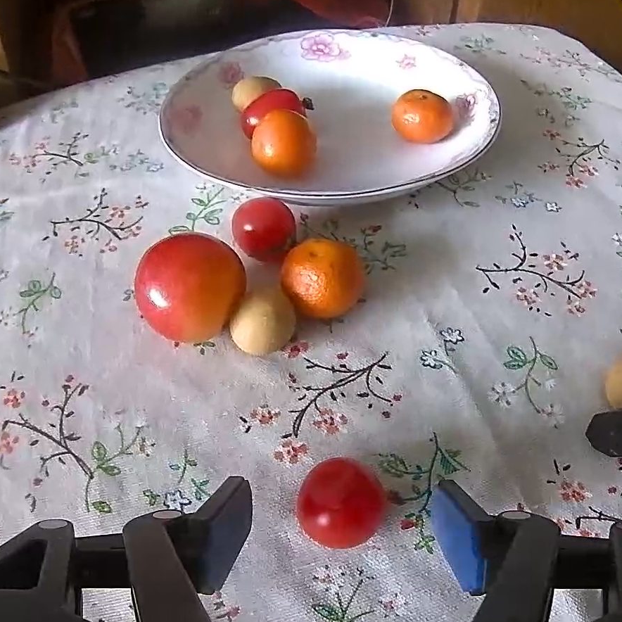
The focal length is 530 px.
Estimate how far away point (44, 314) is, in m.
0.21
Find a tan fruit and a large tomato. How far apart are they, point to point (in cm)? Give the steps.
Tan fruit: at (262, 324), depth ~ 18.9 cm
Large tomato: at (191, 276), depth ~ 18.0 cm
Gap in the image plane ~ 2.9 cm
Depth gap = 18.9 - 18.0 = 0.9 cm
Distance = sqrt(gap in the image plane**2 + depth gap**2) = sqrt(2.9**2 + 0.9**2) = 3.0 cm
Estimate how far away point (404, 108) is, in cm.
25.1
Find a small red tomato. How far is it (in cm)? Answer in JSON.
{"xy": [340, 505], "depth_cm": 14.4}
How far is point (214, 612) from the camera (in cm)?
15.1
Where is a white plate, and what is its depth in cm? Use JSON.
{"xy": [352, 74], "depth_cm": 30.3}
